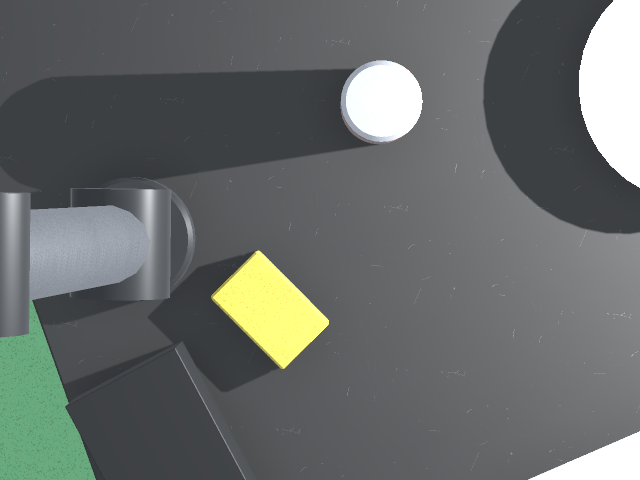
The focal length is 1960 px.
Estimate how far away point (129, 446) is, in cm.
164.3
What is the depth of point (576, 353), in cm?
171.1
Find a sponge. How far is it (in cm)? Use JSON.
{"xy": [270, 309], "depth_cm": 168.4}
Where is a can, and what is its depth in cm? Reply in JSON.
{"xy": [380, 102], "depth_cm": 158.3}
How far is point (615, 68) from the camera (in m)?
1.691
